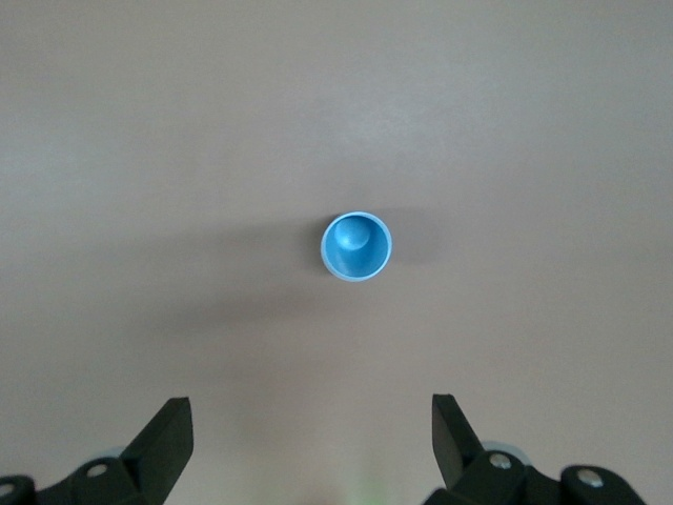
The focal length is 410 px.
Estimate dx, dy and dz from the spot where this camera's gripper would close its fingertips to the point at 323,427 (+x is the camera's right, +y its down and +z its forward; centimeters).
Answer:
(-1.4, 20.7, 46.1)

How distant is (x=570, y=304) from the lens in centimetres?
58.3

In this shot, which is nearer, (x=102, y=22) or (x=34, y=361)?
(x=102, y=22)

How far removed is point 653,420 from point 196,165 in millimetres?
777

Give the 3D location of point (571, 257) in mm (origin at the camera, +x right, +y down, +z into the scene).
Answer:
(326, 4, 568)

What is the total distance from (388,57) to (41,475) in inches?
31.99

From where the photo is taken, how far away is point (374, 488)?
64.9 cm

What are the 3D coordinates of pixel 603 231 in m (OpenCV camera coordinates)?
(0.366, -0.031, 0.560)

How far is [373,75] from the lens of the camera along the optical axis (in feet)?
1.69

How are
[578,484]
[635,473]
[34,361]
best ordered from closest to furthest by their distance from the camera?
[578,484] → [34,361] → [635,473]

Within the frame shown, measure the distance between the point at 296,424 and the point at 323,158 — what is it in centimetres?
40.0

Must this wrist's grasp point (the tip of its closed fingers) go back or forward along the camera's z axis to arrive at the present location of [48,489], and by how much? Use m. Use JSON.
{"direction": "back", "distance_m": 0.059}

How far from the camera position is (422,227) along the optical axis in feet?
1.83

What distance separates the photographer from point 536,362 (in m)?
0.60

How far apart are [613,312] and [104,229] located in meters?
0.73

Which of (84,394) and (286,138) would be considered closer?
(286,138)

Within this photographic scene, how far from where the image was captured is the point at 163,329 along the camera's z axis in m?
0.59

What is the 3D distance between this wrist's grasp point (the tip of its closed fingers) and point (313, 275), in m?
0.41

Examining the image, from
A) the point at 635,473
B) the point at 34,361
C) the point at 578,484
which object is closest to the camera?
the point at 578,484

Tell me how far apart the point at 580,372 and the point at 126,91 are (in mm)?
751

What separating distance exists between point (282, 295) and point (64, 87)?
38.9 centimetres

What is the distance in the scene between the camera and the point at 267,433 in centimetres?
62.6

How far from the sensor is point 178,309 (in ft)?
1.91

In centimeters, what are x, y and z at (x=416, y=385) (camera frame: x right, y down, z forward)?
(11.7, 19.7, 60.9)

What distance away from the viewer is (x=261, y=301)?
0.58 meters

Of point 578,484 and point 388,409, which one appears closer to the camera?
point 578,484

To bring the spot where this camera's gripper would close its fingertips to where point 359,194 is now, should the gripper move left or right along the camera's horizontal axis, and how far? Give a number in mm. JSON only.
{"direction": "right", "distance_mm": 38}
